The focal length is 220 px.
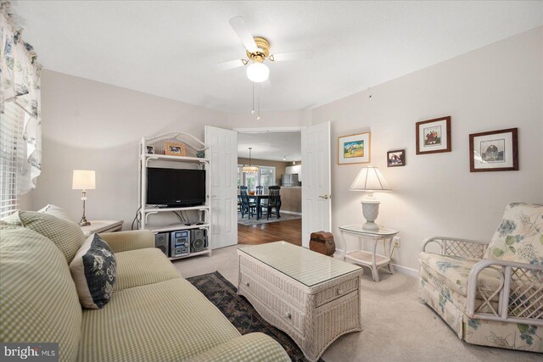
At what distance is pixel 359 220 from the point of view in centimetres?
324

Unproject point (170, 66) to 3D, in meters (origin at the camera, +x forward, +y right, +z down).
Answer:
(2.64, -1.19, -1.35)

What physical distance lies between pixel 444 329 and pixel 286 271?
1.29 meters

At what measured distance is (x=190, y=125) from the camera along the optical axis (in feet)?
12.4

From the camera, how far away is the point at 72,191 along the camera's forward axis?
110 inches

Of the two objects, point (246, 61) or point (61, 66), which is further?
point (61, 66)

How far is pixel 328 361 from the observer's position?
4.55ft

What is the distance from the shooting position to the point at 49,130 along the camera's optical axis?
2.68m

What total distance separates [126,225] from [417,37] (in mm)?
4079

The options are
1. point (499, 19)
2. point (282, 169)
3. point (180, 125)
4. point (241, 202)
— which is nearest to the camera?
point (499, 19)

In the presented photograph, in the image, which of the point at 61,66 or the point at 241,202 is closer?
the point at 61,66

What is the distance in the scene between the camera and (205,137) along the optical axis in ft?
12.1

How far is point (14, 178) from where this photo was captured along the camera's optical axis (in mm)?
2117

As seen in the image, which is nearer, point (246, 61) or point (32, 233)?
point (32, 233)

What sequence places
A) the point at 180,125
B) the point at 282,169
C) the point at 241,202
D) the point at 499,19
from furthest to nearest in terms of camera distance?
the point at 282,169 > the point at 241,202 > the point at 180,125 > the point at 499,19

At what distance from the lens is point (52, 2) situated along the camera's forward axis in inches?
67.7

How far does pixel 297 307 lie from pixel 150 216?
2765mm

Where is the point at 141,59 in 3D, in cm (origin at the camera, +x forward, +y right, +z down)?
(250, -145, -135)

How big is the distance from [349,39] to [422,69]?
116 cm

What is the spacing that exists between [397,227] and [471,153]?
113cm

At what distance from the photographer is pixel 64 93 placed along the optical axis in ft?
9.09

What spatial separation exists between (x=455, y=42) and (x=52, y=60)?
4235 mm

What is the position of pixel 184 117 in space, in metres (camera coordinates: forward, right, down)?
(3.71, -1.44, -1.05)
